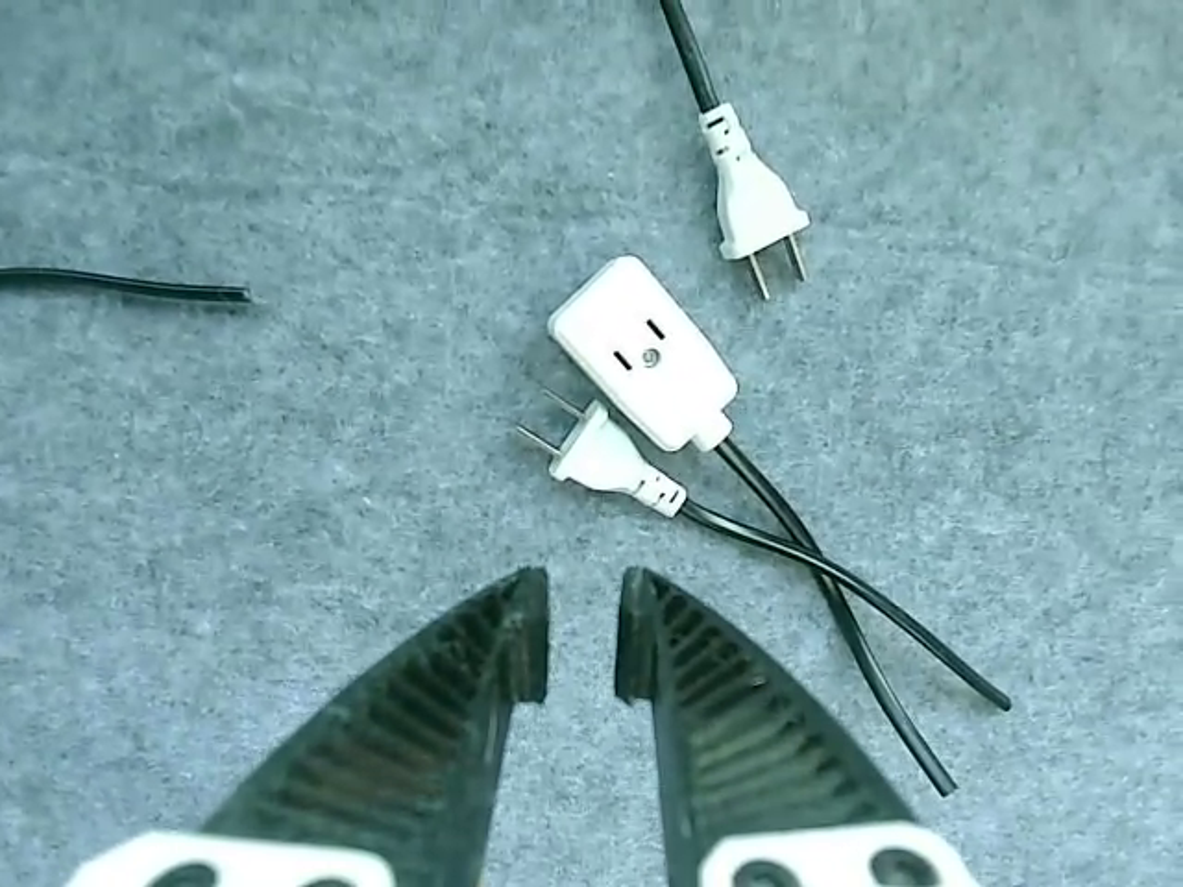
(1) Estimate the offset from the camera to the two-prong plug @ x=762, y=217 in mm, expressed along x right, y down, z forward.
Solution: (41, -62, 227)
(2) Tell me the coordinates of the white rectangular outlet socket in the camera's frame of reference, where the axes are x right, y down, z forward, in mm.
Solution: (2, -31, 218)
